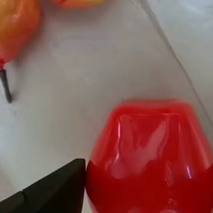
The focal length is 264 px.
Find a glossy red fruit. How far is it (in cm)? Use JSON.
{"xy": [152, 172], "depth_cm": 9.2}
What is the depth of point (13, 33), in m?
0.09
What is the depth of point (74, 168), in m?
0.09
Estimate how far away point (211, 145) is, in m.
0.11
